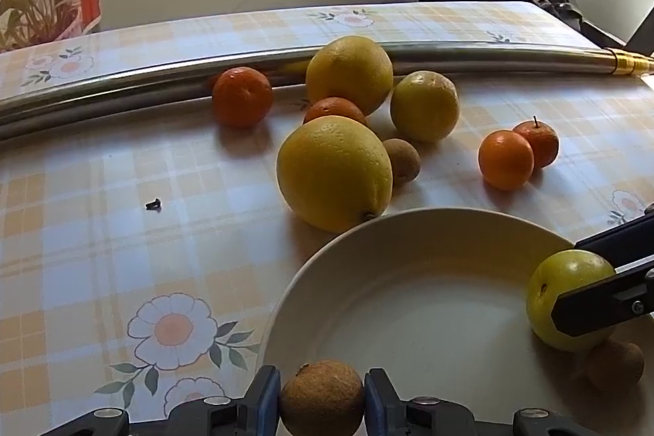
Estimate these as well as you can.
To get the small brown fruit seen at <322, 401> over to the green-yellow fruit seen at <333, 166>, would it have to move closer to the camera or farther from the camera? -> Farther
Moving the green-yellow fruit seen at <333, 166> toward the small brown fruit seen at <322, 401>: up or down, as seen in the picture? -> Down
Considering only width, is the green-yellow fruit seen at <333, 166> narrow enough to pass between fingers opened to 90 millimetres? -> Yes
